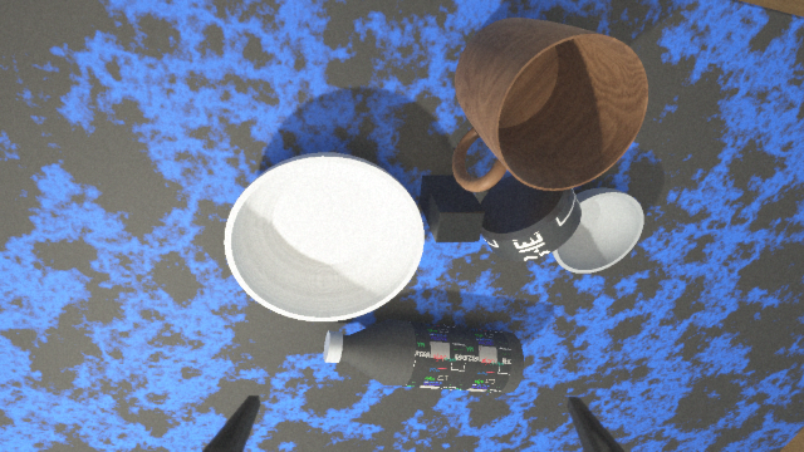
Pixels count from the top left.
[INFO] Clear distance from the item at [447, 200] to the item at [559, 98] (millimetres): 21
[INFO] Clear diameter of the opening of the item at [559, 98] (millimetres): 95
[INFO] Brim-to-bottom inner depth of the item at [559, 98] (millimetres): 109
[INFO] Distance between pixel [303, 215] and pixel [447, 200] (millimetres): 129
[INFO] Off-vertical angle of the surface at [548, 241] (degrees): 90
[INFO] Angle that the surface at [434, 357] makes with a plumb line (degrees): 48
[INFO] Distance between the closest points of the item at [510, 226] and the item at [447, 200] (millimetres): 9
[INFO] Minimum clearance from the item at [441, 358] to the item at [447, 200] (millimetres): 125
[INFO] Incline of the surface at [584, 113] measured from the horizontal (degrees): 88
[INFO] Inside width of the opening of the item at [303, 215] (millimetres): 151
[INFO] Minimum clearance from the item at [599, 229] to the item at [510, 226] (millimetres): 10
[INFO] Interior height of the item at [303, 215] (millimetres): 42
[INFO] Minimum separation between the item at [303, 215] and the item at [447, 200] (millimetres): 5
